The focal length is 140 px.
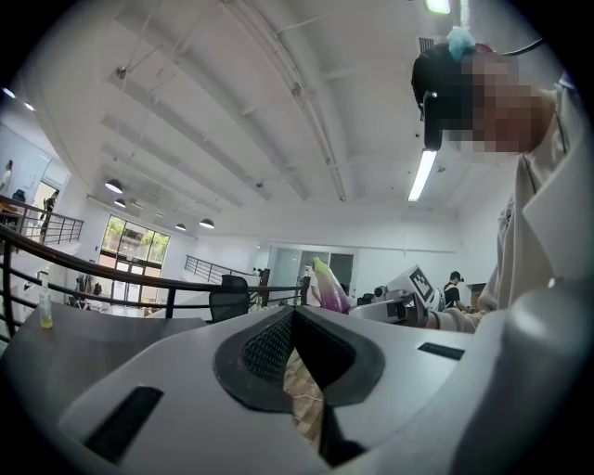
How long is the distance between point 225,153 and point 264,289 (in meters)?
3.479

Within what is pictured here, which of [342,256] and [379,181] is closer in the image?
[379,181]

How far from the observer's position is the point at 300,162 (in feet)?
9.916

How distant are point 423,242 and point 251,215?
17.906 ft

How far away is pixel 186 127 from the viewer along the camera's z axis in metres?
2.275

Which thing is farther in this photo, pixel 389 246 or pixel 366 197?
pixel 366 197

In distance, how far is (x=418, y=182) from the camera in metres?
1.689

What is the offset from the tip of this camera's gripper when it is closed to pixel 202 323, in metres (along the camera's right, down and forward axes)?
(-0.761, 0.672, 0.793)

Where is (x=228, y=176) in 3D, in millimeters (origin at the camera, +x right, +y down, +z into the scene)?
(-2071, -1823, 3941)

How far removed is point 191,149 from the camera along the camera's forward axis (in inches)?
115.41

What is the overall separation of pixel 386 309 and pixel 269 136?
3.230 meters

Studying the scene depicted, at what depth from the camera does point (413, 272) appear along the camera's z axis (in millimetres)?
204

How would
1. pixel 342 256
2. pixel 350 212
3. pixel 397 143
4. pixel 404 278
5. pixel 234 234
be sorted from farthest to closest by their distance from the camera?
pixel 234 234 > pixel 342 256 > pixel 350 212 > pixel 397 143 > pixel 404 278

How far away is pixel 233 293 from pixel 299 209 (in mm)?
3427

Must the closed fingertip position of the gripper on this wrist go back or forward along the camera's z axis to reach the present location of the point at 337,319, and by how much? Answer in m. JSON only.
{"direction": "back", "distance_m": 0.028}

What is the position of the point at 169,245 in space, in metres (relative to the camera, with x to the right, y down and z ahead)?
(-6.464, 0.546, 5.738)

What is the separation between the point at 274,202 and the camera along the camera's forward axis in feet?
16.176

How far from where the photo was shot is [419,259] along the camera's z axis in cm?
244.0

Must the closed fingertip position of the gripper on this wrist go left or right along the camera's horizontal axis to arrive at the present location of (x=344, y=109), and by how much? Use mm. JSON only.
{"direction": "right", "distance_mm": 742}

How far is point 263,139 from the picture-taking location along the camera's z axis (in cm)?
251.9

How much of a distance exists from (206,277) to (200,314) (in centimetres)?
374.9

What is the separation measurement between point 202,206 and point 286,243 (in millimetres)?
4284

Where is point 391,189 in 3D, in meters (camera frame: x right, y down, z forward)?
(2.326, -1.095, 2.899)

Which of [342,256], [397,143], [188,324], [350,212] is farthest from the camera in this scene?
[342,256]

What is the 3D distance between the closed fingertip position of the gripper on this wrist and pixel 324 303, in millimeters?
102

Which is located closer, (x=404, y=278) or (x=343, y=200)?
(x=404, y=278)

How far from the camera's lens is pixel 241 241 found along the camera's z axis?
5.259 meters
